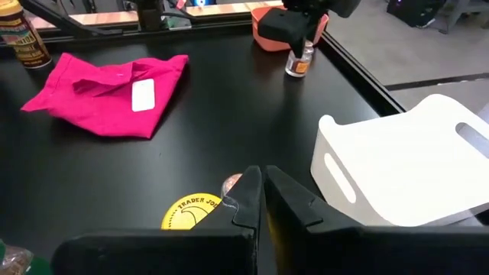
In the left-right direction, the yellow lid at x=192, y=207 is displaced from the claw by 4.6cm left.
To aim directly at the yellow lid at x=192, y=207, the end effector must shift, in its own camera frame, down.
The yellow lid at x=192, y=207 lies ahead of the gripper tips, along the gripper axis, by 4.8cm.
